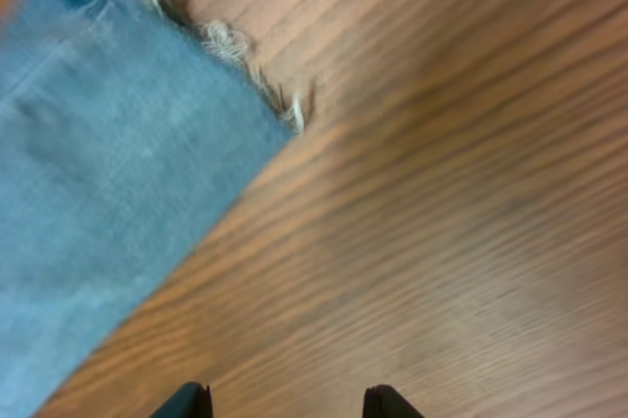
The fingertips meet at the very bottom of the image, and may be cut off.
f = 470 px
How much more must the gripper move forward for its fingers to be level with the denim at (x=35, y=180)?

5.8 inches

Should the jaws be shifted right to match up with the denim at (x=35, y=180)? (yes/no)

no

